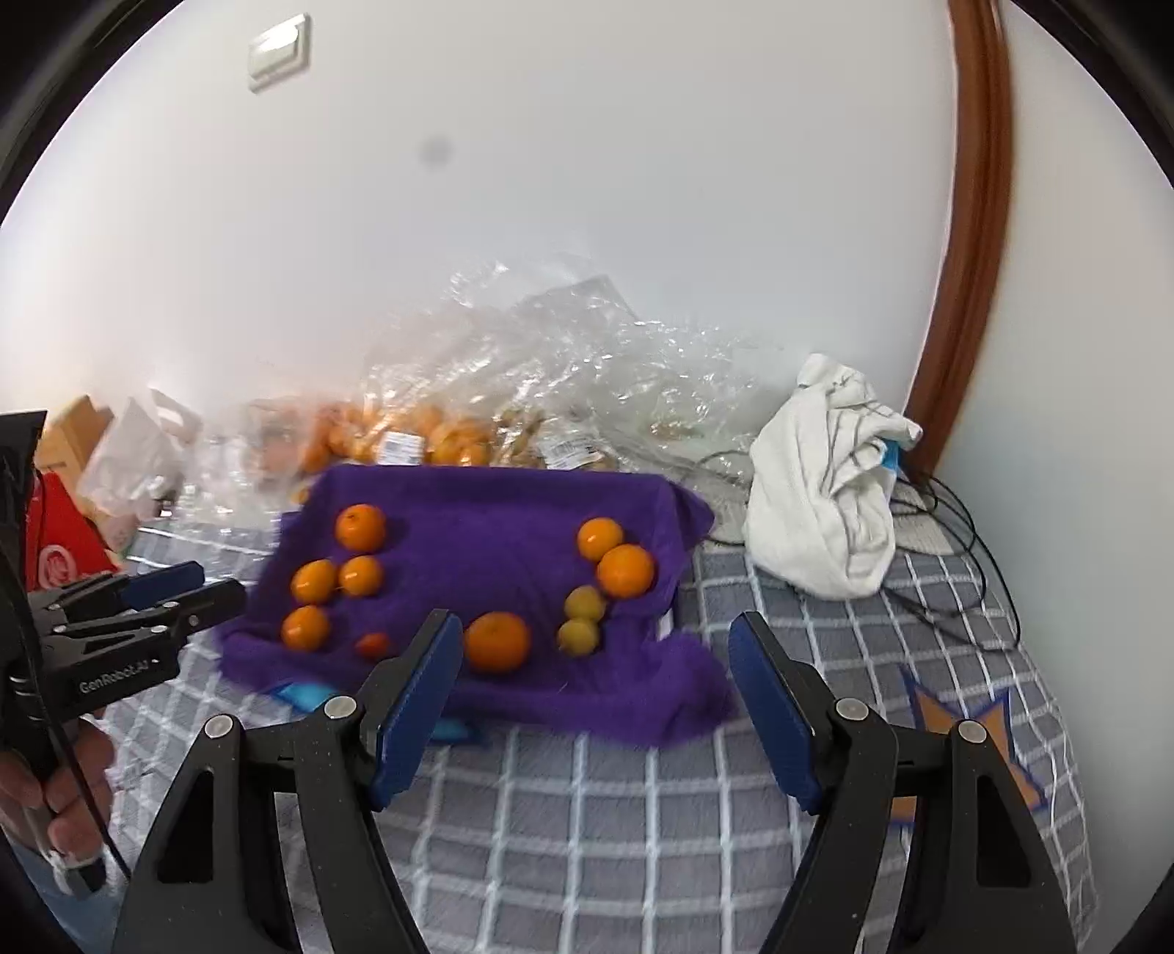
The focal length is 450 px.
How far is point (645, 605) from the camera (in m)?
0.308
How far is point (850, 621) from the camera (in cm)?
30.8
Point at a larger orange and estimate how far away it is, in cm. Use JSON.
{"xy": [360, 528], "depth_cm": 34.0}
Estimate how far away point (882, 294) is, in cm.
42.0
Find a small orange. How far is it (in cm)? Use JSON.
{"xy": [625, 571], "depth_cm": 31.4}
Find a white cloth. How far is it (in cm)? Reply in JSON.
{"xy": [817, 511], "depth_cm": 30.6}
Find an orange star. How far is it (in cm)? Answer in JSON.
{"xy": [931, 713], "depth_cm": 23.5}
